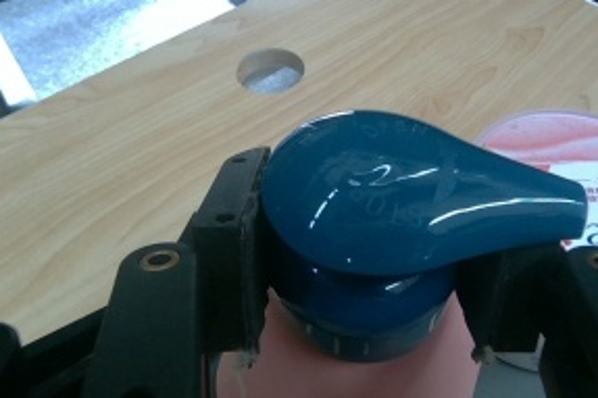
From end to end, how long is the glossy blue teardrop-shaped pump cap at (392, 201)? 0.056 m
